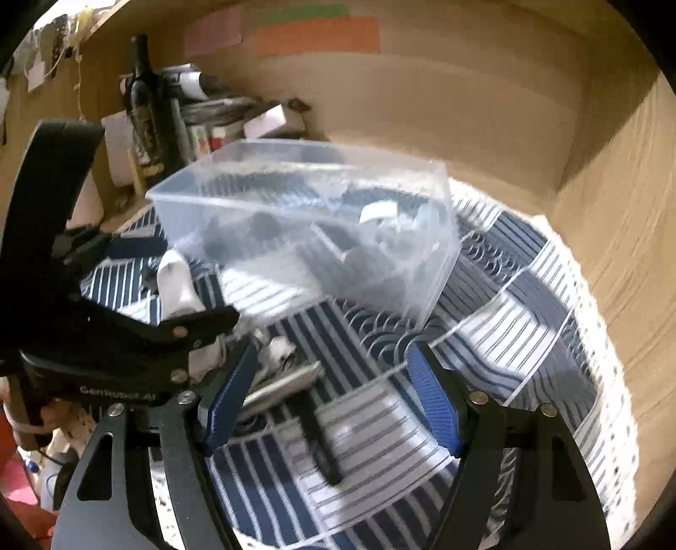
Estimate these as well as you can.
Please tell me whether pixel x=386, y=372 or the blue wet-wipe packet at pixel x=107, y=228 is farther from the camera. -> There isn't a blue wet-wipe packet in this view.
Where in the image can you see a black bar? -> x=321, y=440
